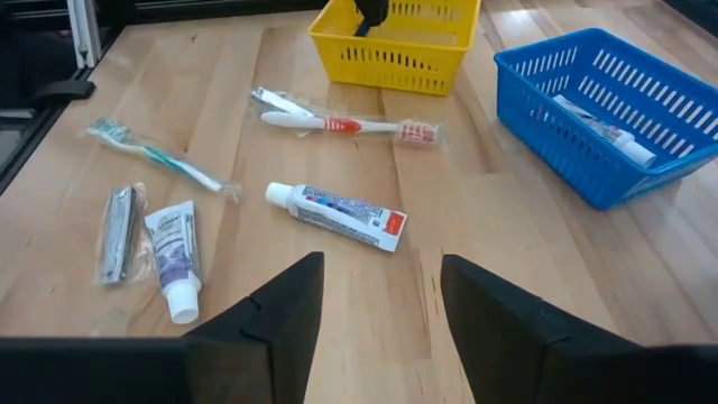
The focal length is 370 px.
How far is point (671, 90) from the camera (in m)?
0.279
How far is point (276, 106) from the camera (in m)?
0.338
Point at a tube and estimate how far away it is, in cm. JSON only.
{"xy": [370, 223], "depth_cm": 25.7}
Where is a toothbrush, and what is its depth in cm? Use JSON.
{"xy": [415, 132], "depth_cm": 30.9}
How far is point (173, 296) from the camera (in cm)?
21.6
